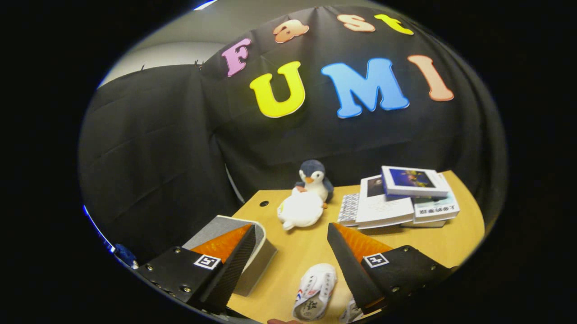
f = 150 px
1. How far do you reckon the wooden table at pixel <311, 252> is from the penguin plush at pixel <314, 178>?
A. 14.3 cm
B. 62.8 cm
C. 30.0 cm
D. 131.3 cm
C. 30.0 cm
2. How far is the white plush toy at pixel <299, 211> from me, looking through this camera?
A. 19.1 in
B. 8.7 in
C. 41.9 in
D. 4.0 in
A. 19.1 in
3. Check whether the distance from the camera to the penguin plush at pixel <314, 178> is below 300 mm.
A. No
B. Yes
A. No
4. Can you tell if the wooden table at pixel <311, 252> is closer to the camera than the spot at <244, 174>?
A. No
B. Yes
B. Yes
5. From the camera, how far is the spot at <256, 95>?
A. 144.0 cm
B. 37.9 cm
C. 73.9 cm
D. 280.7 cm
C. 73.9 cm
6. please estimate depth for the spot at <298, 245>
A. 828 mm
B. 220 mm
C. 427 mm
C. 427 mm
